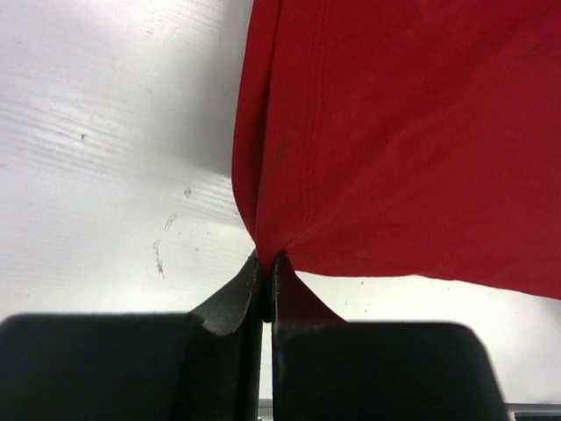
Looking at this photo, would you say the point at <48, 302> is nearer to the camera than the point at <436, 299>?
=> Yes
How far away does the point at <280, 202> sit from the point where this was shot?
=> 19.3 centimetres
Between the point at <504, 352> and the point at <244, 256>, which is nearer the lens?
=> The point at <244, 256>
